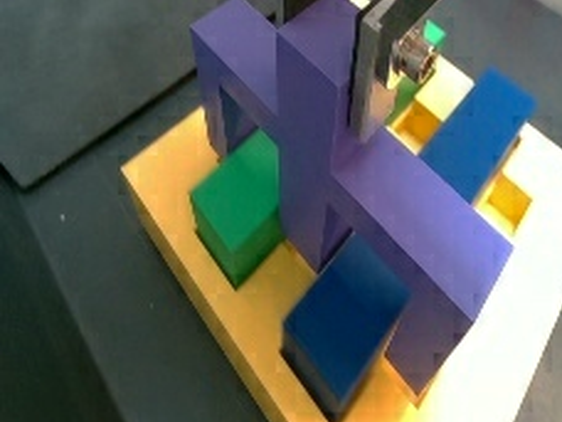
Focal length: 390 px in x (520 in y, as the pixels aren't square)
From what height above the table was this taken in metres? 0.247 m
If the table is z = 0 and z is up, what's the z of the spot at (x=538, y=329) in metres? 0.053 m
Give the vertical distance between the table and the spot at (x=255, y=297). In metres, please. 0.052 m
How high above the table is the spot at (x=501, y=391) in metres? 0.053 m
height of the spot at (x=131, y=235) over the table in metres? 0.000 m
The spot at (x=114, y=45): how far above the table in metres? 0.040 m
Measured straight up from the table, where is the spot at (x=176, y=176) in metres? 0.052 m
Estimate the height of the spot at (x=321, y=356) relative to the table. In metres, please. 0.080 m
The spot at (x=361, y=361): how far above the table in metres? 0.080 m
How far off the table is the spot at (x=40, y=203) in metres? 0.000 m
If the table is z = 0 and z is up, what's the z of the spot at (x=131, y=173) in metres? 0.053 m
